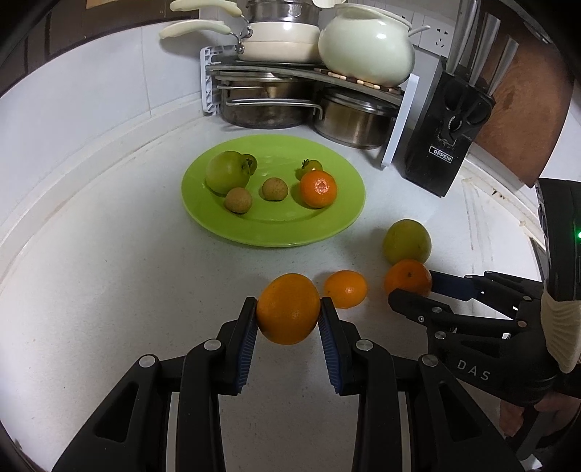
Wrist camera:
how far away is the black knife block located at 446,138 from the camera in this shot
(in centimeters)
24.6

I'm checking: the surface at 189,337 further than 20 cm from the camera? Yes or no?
no

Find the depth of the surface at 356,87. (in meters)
0.247

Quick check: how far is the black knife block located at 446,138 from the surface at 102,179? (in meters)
0.557

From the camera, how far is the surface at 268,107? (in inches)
13.5

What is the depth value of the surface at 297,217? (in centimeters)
23.3

